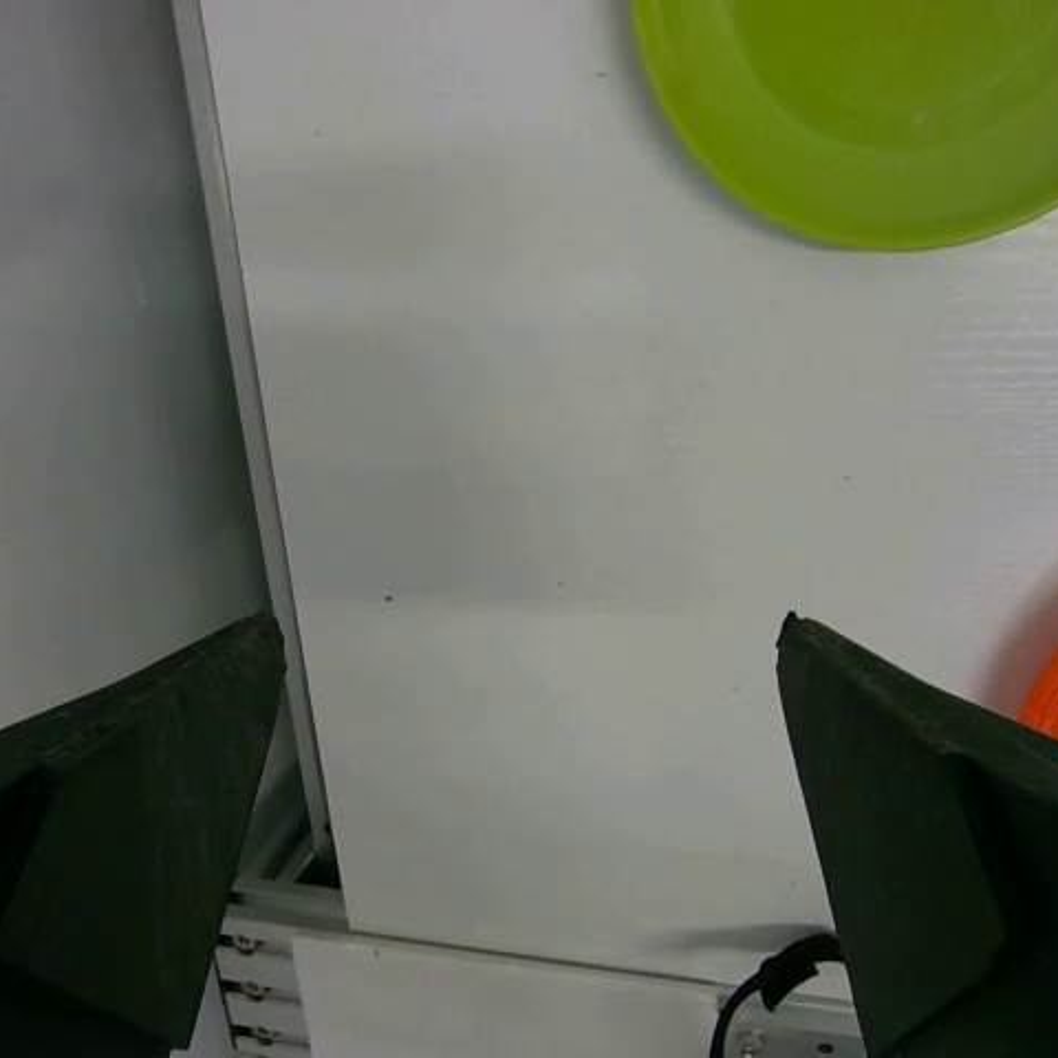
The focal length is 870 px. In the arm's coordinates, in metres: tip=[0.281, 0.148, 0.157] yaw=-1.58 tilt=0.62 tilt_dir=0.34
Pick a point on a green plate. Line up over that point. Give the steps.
Green plate: pixel (873, 122)
Where the gripper would land: (647, 458)
Offset right in the picture ≈ 0.062 m
Offset up in the picture ≈ 0.099 m
Picture right, in the arm's axes = (cos(yaw), sin(yaw)) = (cos(-1.58), sin(-1.58)) = (-0.009, -1.000)
Picture up, in the arm's axes = (-sin(yaw), cos(yaw)) = (1.000, -0.009)
Move = offset right × picture right + offset up × picture up = 0.062 × (-0.009, -1.000) + 0.099 × (1.000, -0.009) = (0.098, -0.063) m
Goal = tip + move = (0.281, 0.148) + (0.098, -0.063) = (0.379, 0.085) m
Length of the move = √(0.098² + (-0.063)²) = 0.117 m
Already lined up (within 0.02 m)? 0.117 ≥ 0.02, so no
